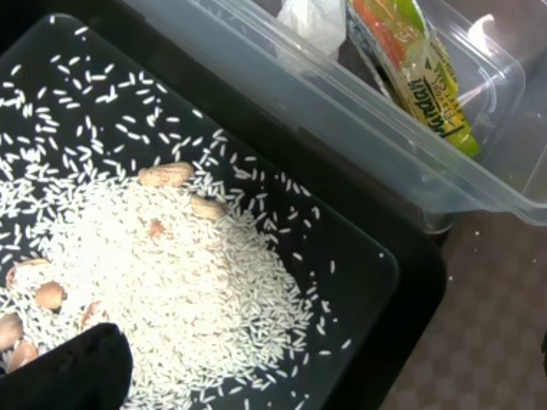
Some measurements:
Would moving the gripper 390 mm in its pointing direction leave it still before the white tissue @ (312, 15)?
no
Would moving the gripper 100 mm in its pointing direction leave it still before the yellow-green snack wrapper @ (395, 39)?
yes
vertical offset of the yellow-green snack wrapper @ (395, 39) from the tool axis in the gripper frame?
Move the gripper 27 mm up.
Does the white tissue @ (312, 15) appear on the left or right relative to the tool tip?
It's left for the white tissue @ (312, 15).
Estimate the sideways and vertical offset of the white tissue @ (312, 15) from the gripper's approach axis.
It's 11 mm left and 43 mm up in the gripper's frame.
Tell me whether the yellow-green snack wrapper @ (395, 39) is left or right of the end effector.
Right.
